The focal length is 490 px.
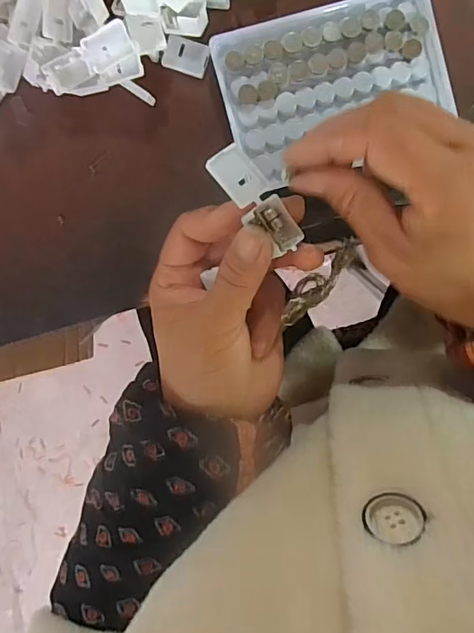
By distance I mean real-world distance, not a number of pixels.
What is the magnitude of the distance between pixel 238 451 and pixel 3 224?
0.660ft

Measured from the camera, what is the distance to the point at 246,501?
0.256 metres

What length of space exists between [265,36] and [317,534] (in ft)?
0.856

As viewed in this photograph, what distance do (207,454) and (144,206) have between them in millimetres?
150

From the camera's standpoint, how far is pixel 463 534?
0.634 feet

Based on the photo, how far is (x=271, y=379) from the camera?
27.7 cm

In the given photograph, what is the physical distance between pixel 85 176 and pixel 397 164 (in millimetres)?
200

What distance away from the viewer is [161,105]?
0.292 meters

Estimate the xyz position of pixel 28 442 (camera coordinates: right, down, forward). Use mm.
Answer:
(-446, 261, 1118)

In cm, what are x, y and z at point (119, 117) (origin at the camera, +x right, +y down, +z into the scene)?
(-7.2, -12.4, 29.2)

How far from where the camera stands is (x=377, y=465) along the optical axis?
0.230 metres

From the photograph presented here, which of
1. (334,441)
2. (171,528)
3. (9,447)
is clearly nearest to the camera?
(334,441)

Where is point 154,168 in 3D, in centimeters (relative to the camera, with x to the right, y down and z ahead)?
(-5.1, -9.4, 30.0)

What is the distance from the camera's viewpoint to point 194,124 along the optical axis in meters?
0.296

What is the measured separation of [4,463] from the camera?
3.673 feet

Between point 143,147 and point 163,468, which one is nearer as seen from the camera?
point 163,468

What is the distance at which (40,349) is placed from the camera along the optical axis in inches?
32.40

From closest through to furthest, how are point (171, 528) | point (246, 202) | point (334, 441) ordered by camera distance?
point (246, 202) → point (334, 441) → point (171, 528)

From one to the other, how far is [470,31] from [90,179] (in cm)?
25.3

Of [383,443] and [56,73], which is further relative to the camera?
[56,73]

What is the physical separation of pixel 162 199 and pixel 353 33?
151mm

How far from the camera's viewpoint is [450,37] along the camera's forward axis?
0.922 ft
